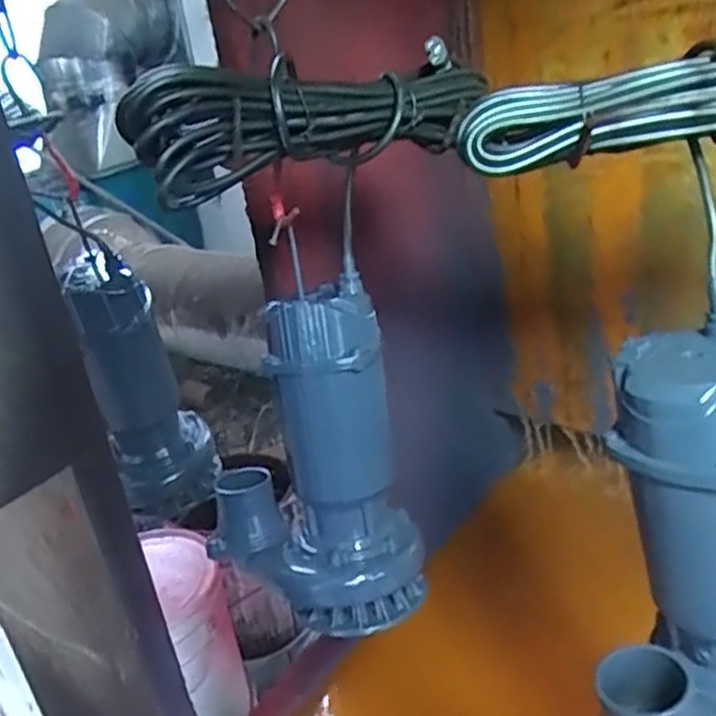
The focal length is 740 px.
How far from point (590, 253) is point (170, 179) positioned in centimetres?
101.5

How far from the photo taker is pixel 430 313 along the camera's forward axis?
1.410 m

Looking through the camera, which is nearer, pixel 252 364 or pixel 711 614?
pixel 711 614

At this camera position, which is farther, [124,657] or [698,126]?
[124,657]

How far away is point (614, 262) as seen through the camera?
1378 mm

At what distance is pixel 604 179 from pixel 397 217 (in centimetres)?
37.0

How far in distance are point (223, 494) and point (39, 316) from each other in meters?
0.392

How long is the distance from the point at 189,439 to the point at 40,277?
587mm

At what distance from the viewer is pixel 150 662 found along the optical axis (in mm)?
674

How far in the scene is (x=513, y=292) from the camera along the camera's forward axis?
59.58 inches

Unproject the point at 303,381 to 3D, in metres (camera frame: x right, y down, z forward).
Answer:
(-0.060, 0.026, 0.811)

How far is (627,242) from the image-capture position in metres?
1.343

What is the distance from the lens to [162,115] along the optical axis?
528mm

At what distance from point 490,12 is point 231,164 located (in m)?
0.930

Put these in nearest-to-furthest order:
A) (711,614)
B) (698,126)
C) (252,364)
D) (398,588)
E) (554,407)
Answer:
(698,126), (711,614), (398,588), (554,407), (252,364)

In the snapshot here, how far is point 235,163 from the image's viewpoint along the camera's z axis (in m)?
0.582

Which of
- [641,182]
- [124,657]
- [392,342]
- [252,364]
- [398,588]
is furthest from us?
[252,364]

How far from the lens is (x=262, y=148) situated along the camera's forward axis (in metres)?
0.591

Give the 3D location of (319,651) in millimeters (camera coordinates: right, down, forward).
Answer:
(-70, 527, 1325)

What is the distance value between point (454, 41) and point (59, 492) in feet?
3.721

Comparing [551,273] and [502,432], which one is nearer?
[551,273]

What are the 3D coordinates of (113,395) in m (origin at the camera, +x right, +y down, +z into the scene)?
(-0.332, 0.050, 1.006)

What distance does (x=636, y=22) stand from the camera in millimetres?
1161
